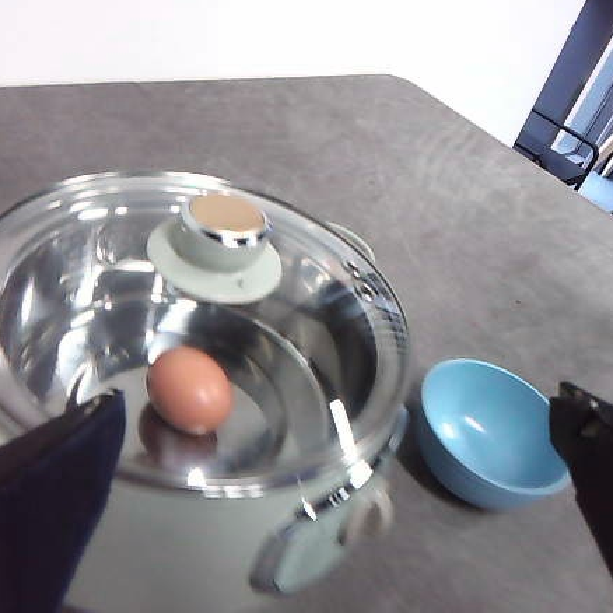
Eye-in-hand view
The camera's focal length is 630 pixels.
The estimated width of the egg is 5.5cm.
The depth of the egg is 36.5cm.
